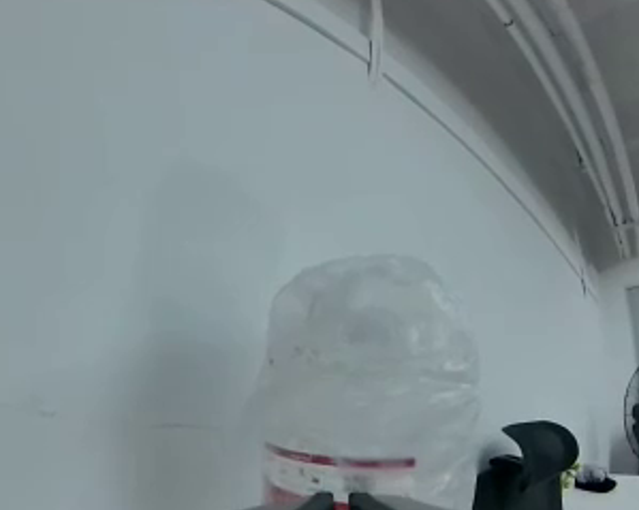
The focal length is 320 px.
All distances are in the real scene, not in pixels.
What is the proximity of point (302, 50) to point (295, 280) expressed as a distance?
695 millimetres

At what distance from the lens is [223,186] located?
522mm

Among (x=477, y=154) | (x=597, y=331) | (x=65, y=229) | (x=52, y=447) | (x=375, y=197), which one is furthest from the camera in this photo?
(x=597, y=331)

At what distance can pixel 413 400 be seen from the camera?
24.5 centimetres

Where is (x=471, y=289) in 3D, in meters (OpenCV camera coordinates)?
(0.450, 0.088, 0.901)

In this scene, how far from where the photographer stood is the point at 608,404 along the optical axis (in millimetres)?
2261

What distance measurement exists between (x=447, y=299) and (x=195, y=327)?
32.5 centimetres

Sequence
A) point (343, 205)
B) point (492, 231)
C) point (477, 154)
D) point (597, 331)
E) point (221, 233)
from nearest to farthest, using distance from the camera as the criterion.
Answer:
point (221, 233)
point (343, 205)
point (492, 231)
point (477, 154)
point (597, 331)

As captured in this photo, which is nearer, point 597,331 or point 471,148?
point 471,148

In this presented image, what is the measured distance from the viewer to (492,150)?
1.41 m

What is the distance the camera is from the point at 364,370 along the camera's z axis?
0.828ft

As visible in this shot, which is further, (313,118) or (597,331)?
(597,331)

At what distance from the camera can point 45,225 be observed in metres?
0.35

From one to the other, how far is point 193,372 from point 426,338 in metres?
0.31

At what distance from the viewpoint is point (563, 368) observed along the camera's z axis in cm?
135.3

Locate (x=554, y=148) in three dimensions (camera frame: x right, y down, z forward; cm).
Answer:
(182.4, -94.1, 225.6)

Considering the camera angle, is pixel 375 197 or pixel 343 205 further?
pixel 375 197

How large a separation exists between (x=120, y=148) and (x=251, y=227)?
0.23 m

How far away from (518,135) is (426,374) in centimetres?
214.2

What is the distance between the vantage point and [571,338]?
5.193ft

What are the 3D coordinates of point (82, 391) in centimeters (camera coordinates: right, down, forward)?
(-28.5, 14.6, 31.0)

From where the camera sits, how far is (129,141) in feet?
1.49

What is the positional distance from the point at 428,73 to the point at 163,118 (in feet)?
3.61
